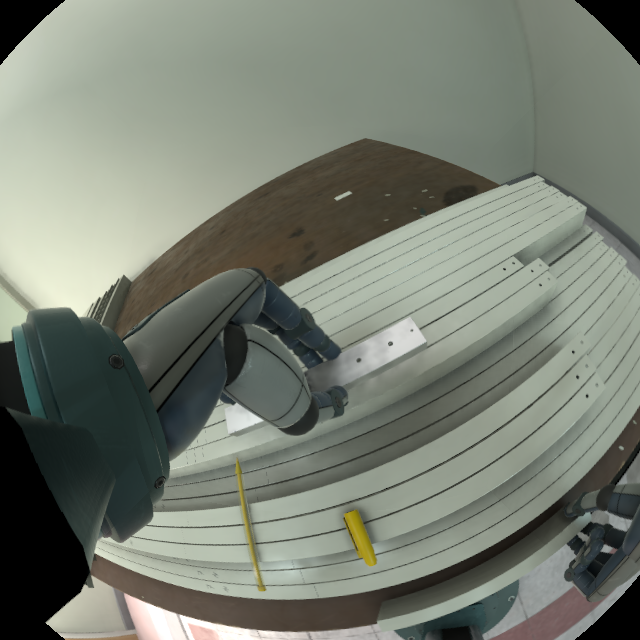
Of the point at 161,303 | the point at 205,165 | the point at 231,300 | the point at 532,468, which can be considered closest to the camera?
the point at 231,300

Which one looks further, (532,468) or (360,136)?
(360,136)

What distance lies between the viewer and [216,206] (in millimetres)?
1066

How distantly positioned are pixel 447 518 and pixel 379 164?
813 mm

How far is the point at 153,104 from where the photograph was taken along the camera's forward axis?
0.590 metres

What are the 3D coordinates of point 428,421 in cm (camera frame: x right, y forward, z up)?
(10.1, 20.2, -9.5)

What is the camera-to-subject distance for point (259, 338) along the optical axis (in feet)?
0.278

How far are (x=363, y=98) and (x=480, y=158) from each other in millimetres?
1013

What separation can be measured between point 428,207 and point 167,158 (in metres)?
1.110

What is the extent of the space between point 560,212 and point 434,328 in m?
0.300

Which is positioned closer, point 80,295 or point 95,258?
point 95,258

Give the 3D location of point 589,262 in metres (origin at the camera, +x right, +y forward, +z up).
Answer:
(0.389, 0.193, 0.083)

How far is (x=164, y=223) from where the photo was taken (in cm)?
101.5

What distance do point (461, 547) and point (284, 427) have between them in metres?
0.202

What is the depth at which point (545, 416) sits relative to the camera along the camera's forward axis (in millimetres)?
126

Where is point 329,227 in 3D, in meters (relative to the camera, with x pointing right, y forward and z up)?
(0.021, 0.511, 0.202)

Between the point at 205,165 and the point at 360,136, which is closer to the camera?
the point at 205,165

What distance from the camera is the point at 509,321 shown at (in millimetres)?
187

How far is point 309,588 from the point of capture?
0.444 ft

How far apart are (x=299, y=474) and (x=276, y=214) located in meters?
0.644

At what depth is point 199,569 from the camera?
0.542 ft

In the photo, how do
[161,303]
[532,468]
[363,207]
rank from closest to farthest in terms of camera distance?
[532,468], [363,207], [161,303]

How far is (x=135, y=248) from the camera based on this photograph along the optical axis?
1029 mm
